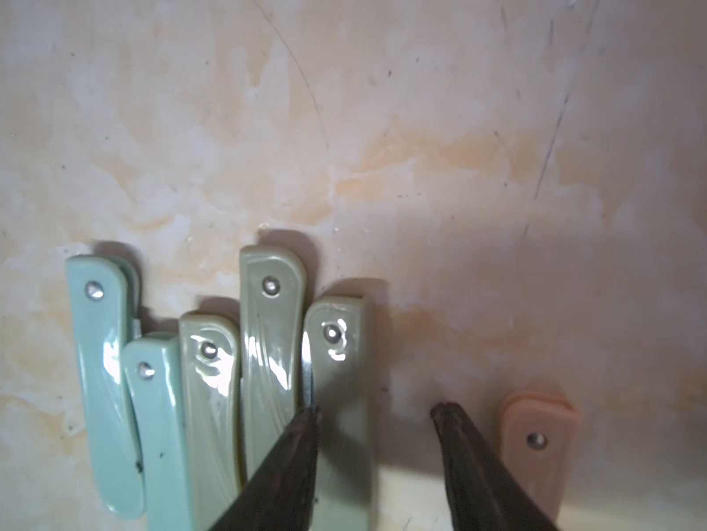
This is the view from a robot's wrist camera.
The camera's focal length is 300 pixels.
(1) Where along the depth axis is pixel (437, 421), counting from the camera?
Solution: Approximately 10.0 cm.
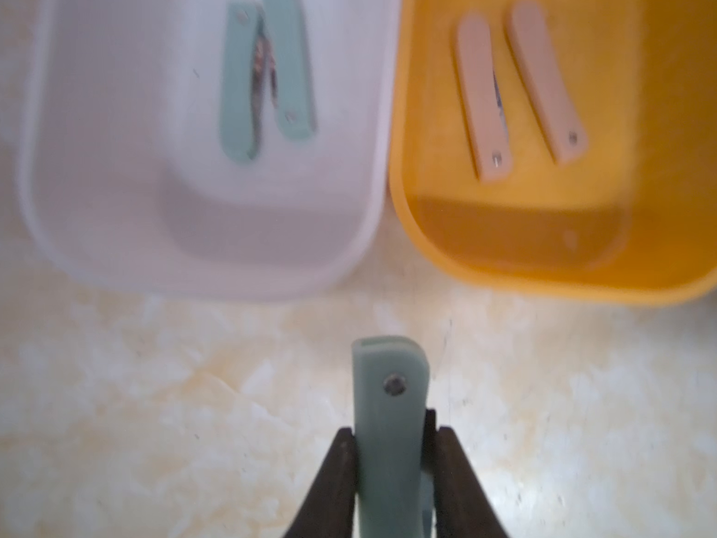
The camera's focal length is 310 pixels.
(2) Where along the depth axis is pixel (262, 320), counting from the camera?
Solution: Approximately 20.4 cm.
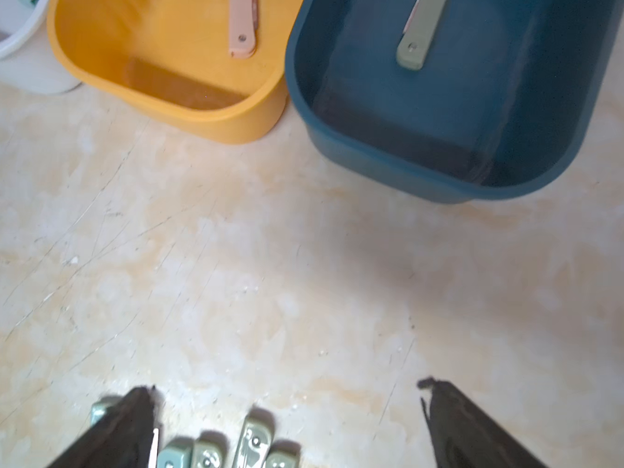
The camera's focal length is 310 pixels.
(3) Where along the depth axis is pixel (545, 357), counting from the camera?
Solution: Approximately 22.4 cm.
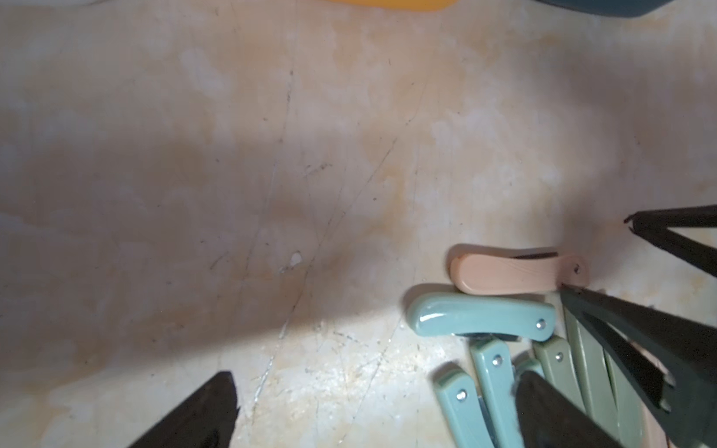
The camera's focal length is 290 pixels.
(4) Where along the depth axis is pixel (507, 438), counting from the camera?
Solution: Approximately 17.0 cm.
